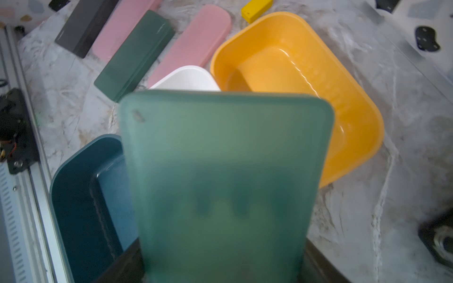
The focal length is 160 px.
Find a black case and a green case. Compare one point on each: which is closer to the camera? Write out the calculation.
Black case: pixel (76, 37), depth ≈ 36.5 cm
Green case: pixel (129, 64), depth ≈ 33.1 cm
Depths: 33.1 < 36.5
Answer: green case
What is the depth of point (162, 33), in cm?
33.1
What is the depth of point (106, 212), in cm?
30.9
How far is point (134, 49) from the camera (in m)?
0.334
